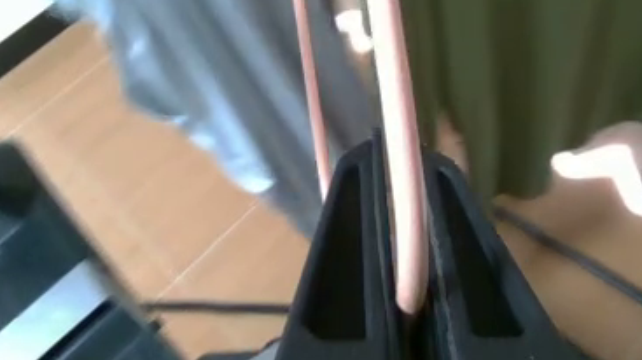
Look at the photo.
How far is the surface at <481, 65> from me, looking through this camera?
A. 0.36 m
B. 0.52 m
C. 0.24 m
B
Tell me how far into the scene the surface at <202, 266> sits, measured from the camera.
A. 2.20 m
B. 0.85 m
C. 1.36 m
C
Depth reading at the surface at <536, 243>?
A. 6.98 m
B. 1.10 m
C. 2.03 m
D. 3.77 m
B
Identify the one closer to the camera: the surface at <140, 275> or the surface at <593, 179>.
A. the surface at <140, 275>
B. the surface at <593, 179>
B
